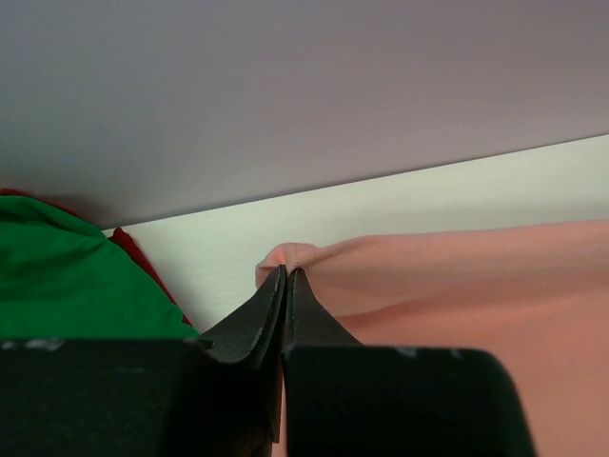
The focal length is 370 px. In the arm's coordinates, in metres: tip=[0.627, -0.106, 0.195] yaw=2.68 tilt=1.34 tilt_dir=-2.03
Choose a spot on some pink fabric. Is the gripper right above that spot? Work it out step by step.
Pink fabric: at (520, 294)
Spot straight below the gripper: (301, 346)
Error right in the picture ~ 0.179 m
Error up in the picture ~ 0.039 m
Picture right, in the arm's axes = (cos(yaw), sin(yaw)) = (cos(2.68), sin(2.68)) = (-0.895, 0.445)
Picture up, in the arm's axes = (-sin(yaw), cos(yaw)) = (-0.445, -0.895)
Move = error right * picture right + error up * picture up = 0.179 * (-0.895, 0.445) + 0.039 * (-0.445, -0.895) = (-0.178, 0.045) m
New position = tip + move = (0.627, -0.106) + (-0.178, 0.045) = (0.449, -0.061) m
Distance to move = sqrt((-0.178)**2 + 0.045**2) = 0.184 m
Lined up (within 0.02 m)? 0.184 >= 0.02, so no
